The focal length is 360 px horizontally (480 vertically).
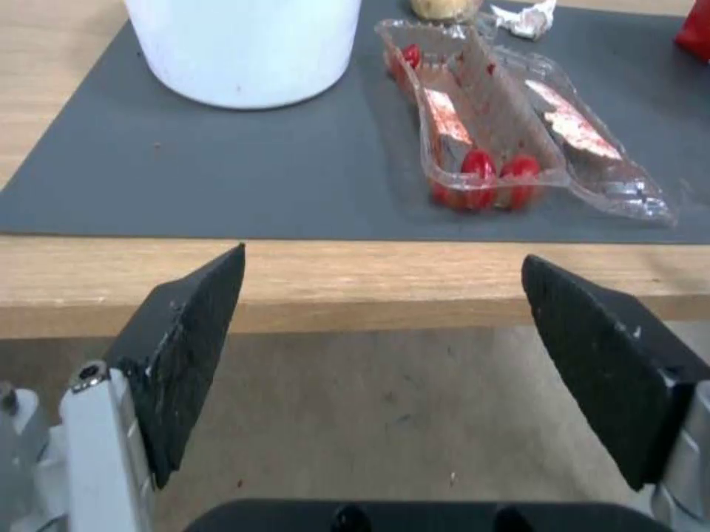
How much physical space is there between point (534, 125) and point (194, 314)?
254 mm

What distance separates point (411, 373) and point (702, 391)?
3.144ft

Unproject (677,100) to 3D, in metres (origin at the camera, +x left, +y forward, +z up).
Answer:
(-0.334, 0.367, 0.132)

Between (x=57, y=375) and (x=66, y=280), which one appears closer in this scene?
(x=66, y=280)

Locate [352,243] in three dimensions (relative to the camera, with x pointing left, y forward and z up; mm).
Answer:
(0, 217, 12)

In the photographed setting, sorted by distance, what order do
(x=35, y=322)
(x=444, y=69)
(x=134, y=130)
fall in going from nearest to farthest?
(x=35, y=322)
(x=134, y=130)
(x=444, y=69)

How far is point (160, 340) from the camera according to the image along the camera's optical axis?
8.0 cm

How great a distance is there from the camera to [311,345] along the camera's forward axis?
1.038 meters

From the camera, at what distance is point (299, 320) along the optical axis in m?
0.199

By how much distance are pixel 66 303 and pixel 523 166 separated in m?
0.268

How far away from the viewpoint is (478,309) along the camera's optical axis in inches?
8.27

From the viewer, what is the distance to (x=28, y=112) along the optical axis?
0.256 metres

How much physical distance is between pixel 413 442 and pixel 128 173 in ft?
2.677

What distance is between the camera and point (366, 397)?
0.951 meters

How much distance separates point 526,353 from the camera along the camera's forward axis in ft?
3.554

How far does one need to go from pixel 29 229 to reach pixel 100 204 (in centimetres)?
3.4

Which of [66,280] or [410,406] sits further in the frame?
[410,406]

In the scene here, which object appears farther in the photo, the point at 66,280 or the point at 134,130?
the point at 134,130

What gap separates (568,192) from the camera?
265 millimetres

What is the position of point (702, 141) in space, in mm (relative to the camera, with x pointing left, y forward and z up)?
(-316, 322, 88)

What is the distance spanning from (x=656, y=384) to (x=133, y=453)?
10.7 centimetres

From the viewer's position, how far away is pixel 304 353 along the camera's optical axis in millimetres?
1010

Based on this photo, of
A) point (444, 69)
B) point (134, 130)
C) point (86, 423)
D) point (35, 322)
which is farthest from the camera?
point (444, 69)
